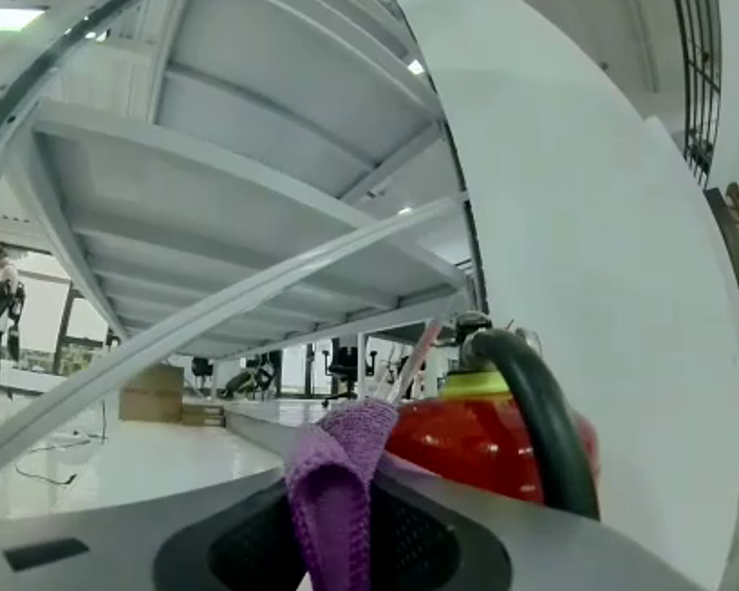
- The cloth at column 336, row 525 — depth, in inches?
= 2.8
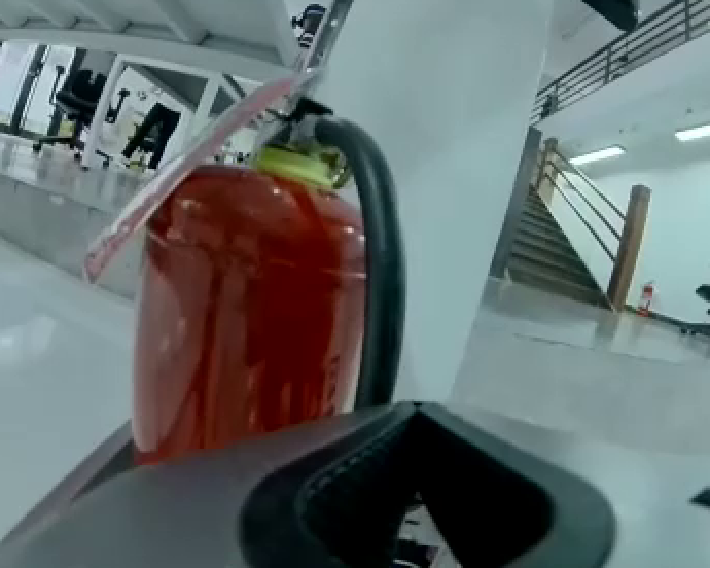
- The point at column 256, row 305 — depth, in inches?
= 5.0
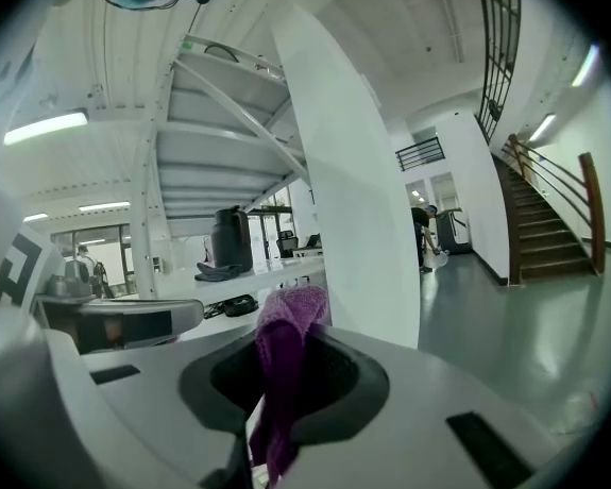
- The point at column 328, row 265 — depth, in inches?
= 16.6
